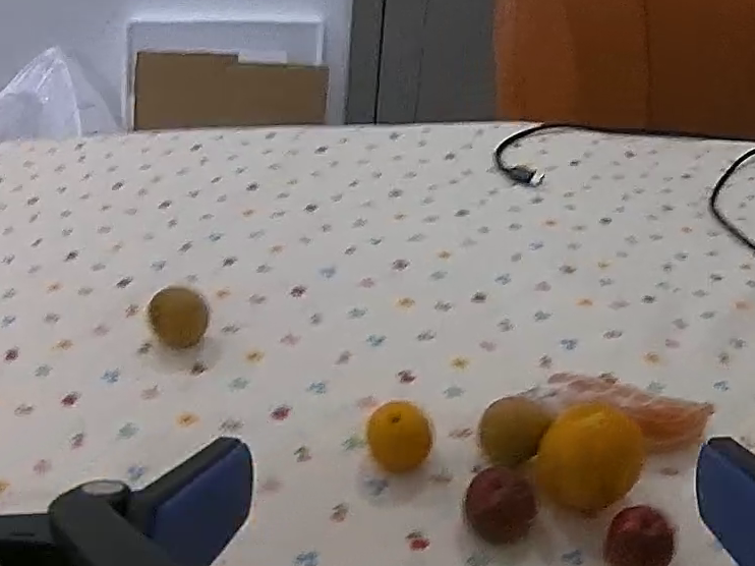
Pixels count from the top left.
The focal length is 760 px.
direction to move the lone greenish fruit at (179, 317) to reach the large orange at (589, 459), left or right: right
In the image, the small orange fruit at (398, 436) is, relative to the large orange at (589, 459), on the left.
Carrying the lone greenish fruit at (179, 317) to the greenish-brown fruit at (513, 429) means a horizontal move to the right in the frame.
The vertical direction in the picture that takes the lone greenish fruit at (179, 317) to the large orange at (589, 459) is down.
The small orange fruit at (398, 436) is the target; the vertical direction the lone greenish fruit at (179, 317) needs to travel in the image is down.
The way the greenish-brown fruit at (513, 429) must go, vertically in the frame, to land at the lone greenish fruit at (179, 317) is up.
